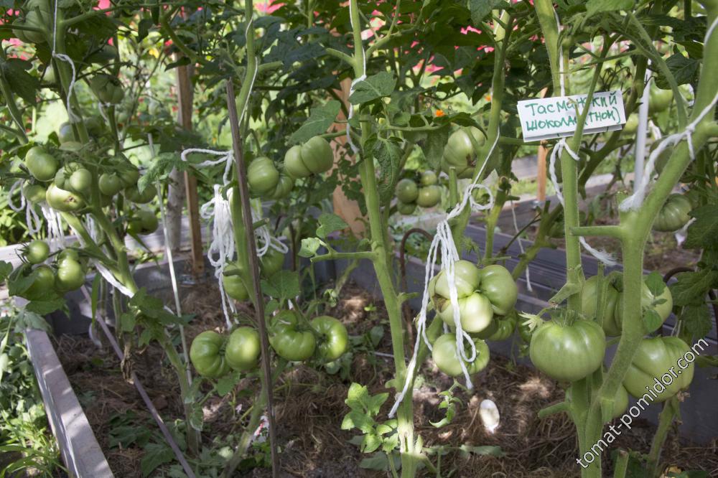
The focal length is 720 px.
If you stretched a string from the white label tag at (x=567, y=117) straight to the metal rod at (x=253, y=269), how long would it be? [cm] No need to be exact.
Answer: 41 centimetres
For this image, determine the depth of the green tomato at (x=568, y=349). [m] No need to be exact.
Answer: 0.69 metres
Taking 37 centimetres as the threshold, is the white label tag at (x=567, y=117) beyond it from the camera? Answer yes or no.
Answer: Yes
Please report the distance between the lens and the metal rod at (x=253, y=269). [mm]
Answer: 879 millimetres
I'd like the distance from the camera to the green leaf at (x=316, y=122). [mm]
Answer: 846 millimetres
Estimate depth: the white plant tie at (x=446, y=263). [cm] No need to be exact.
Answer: 79 centimetres
